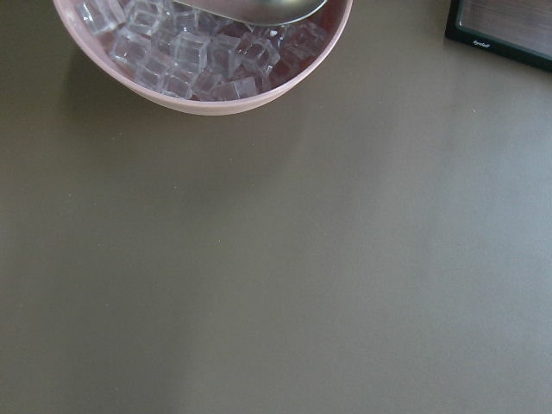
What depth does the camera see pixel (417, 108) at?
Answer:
Depth: 37.1 cm.
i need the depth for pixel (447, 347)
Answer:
Estimated at 35.0 cm.
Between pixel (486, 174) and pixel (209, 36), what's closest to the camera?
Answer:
Pixel (209, 36) is closest.
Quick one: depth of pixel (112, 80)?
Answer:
That's 33.9 cm.
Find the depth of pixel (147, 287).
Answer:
32.4 cm, roughly.
